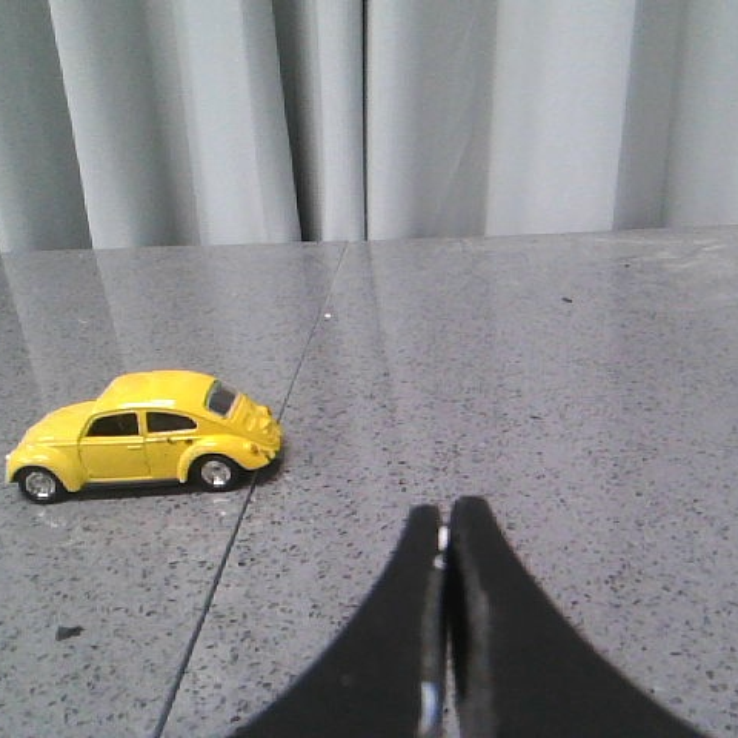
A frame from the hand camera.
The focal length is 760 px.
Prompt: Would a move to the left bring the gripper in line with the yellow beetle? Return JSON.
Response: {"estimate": true}

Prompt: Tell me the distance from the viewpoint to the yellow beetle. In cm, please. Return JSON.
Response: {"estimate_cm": 30.2}

